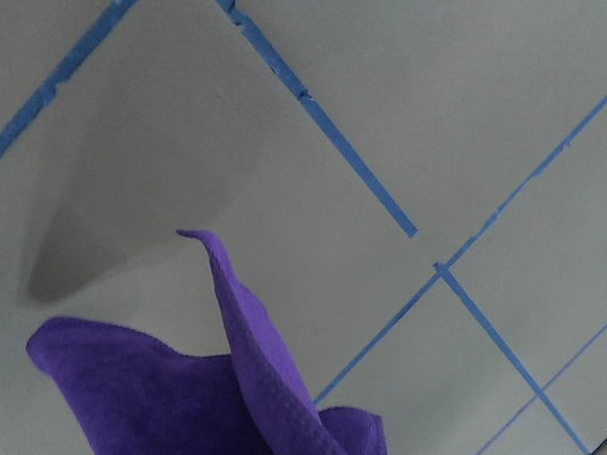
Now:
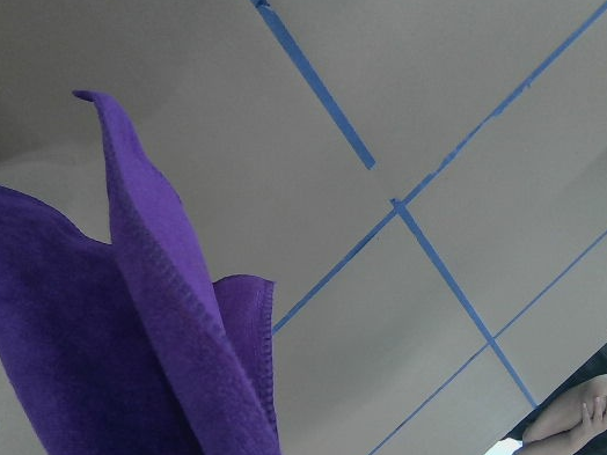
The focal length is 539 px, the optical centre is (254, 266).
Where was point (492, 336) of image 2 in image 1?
[541, 388]
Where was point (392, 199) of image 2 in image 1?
[434, 263]
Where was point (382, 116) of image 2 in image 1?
[423, 186]
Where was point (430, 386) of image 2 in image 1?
[478, 441]
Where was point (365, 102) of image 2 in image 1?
[406, 175]
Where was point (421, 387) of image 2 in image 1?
[468, 443]
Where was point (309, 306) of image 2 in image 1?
[354, 372]
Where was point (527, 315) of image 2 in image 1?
[576, 364]
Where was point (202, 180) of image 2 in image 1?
[247, 261]
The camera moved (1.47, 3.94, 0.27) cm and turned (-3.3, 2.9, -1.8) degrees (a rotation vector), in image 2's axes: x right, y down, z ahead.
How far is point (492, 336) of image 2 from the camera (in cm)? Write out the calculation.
Match in image 1: (541, 388)
Lens distortion: small
With the camera's turn undone = (541, 388) rotated by (3.3, -2.9, 1.8) degrees = (501, 361)
Shift in y = 361 − 336 = 25 px
Pixels from centre = 361 − 266 = 95 px
Depth = (focal length × move down − pixels from centre × move ahead) / shift = (539 × 3.94 − 95 × 0.27) / 25 = (2123.66 − 25.65) / 25 = 2098.01 / 25 = 83.9 cm
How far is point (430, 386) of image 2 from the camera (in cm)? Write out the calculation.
Match in image 1: (478, 441)
Lens distortion: small
With the camera's turn undone = (478, 441) rotated by (3.3, -2.9, 1.8) degrees = (438, 411)
Shift in y = 411 − 386 = 25 px
Pixels from centre = 411 − 266 = 145 px
Depth = (focal length × move down − pixels from centre × move ahead) / shift = (539 × 3.94 − 145 × 0.27) / 25 = (2123.66 − 39.15) / 25 = 2084.51 / 25 = 83.4 cm
